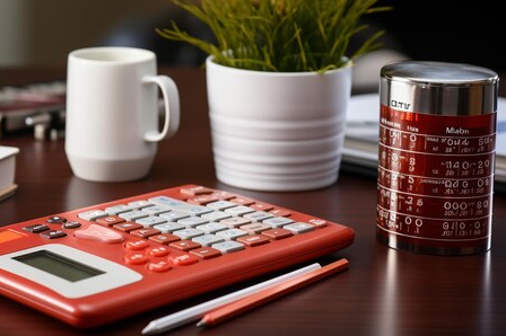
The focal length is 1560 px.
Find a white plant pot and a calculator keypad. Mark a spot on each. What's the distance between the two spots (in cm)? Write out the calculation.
White plant pot: at (277, 126), depth ~ 100.4 cm
Calculator keypad: at (192, 227), depth ~ 88.1 cm
Difference across the image ~ 8.2 cm
Depth difference = 100.4 - 88.1 = 12.3 cm
Distance = sqrt(difference across the image**2 + depth difference**2) = sqrt(8.2**2 + 12.3**2) = 14.8 cm
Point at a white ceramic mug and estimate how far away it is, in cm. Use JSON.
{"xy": [116, 113], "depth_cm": 102.4}
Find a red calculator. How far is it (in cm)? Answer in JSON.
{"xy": [138, 253], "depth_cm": 83.5}
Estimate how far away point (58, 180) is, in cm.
104.8
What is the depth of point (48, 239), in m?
0.862
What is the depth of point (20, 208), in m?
0.980
